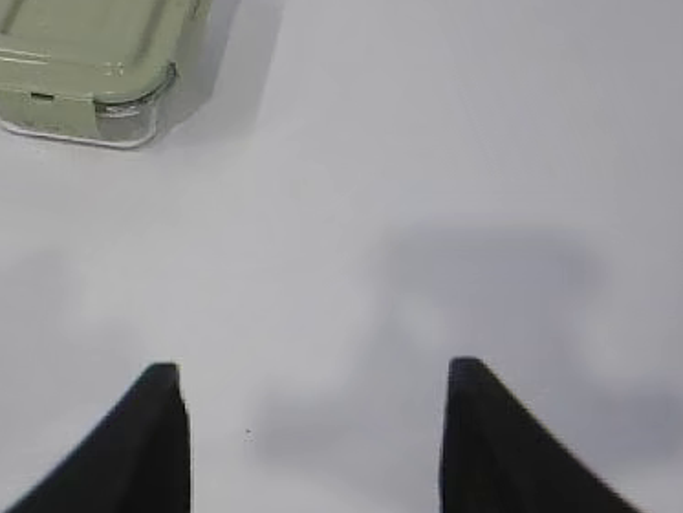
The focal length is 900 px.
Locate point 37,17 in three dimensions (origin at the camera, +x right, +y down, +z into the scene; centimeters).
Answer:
(-14.3, -11.3, 41.9)

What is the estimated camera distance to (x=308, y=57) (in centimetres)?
49.8

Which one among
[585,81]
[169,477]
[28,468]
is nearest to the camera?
[169,477]

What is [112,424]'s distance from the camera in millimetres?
98

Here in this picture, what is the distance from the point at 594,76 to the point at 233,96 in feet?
0.658

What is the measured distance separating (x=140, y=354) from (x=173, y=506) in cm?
29.0

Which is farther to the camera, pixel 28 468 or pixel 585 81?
pixel 585 81

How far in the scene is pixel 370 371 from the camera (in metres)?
0.390

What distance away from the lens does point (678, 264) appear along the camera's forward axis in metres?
0.433

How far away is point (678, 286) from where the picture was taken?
1.394 feet

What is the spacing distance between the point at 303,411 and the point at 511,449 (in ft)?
0.950

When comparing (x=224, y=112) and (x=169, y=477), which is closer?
(x=169, y=477)

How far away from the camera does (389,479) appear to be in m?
0.363

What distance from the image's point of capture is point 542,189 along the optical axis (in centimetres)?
45.4

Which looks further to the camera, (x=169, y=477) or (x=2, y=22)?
(x=2, y=22)

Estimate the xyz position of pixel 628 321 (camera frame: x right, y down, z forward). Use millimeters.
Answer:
(130, 29, 413)

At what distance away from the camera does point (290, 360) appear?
0.390 m

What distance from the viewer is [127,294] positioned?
40.4 cm

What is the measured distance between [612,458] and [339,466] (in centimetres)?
11.2

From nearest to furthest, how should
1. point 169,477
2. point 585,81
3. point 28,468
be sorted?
point 169,477 < point 28,468 < point 585,81

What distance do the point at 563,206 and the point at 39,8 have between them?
0.889 feet

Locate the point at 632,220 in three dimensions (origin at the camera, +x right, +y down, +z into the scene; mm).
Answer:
(143, -18, 446)
